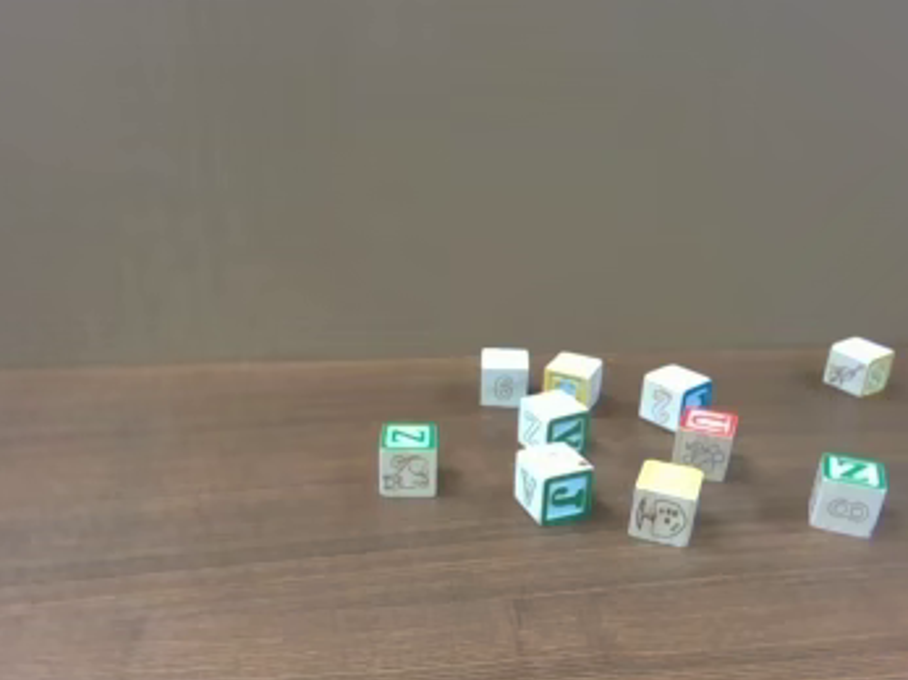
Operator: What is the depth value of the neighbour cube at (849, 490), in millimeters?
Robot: 428 millimeters
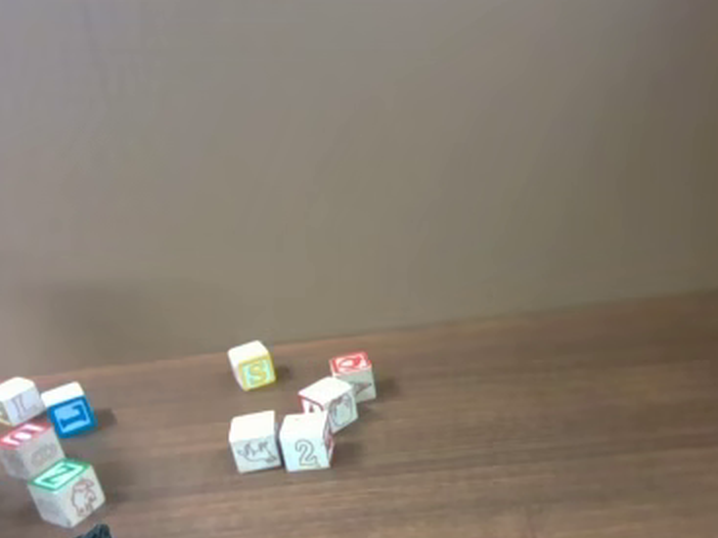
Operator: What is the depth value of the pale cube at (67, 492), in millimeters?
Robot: 407 millimeters
